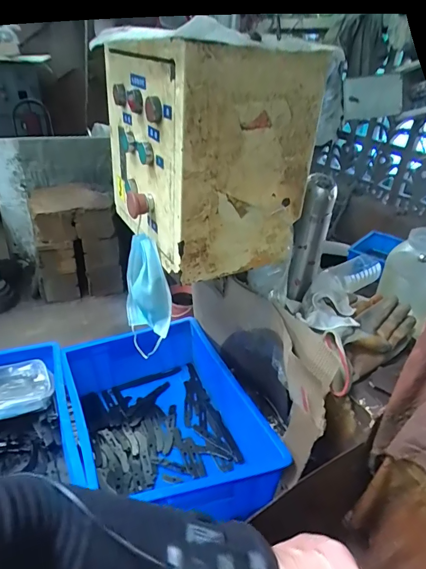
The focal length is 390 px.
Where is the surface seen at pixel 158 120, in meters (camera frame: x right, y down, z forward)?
(-0.068, -0.205, 0.490)

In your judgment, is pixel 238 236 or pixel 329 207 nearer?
pixel 238 236

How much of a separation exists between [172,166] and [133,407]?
1.876 ft

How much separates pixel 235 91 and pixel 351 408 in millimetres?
469

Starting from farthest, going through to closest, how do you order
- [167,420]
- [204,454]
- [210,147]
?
1. [167,420]
2. [204,454]
3. [210,147]

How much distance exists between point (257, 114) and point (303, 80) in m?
0.077

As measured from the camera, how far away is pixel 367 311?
25.40 inches

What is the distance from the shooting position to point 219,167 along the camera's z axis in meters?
0.487

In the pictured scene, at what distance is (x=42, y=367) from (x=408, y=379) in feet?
2.231

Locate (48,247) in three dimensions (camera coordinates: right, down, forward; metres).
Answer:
(-0.884, -0.200, 2.109)

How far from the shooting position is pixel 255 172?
0.519 meters

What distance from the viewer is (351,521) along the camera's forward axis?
56.0 cm

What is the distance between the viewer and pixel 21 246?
239.6cm

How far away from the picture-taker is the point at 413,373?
1.726ft

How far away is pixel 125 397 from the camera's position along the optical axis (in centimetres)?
89.0

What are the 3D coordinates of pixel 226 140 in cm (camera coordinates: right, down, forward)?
(1.7, -17.4, 47.3)

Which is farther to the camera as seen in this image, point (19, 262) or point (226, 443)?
point (19, 262)

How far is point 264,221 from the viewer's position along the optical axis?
55.9 cm

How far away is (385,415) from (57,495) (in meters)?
0.447

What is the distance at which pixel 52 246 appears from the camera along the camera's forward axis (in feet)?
6.846

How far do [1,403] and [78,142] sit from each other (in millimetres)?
1791

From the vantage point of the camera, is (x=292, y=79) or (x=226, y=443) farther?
(x=226, y=443)

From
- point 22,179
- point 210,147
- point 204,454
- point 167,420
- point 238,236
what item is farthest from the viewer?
point 22,179
